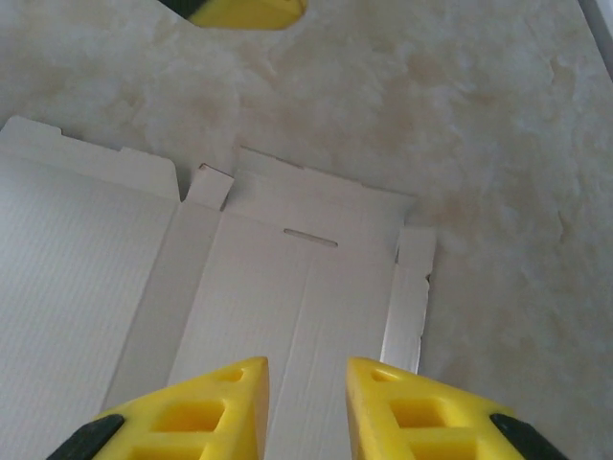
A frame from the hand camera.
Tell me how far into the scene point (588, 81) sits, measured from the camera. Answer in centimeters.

Roughly 36.1 centimeters.

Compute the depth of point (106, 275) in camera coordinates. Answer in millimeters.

Roughly 238 millimeters.

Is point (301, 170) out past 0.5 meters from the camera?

No.

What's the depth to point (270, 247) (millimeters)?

Roughly 262 millimeters.

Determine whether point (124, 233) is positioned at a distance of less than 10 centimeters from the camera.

No.

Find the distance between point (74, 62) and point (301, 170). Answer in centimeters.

Roughly 18.2 centimeters.

